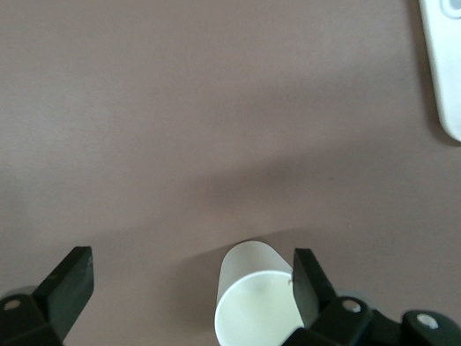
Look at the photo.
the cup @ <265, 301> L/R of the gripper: right
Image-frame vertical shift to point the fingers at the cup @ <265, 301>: down
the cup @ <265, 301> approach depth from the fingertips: 14.7 cm
